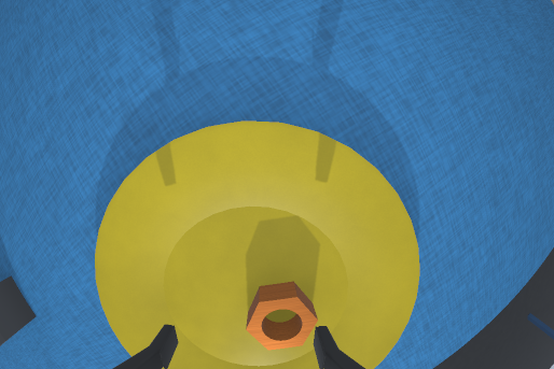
The left/right gap between the gripper fingers and the nut near [282, 329] measures 0.9 inches to the right.
The move that takes the tool tip to the block near [2, 311], in its own frame, is 9.8 inches to the left, 1.5 inches down and 0.7 inches forward.
From the fingertips, the distance to the plate near [245, 239] comes to 2.3 inches.
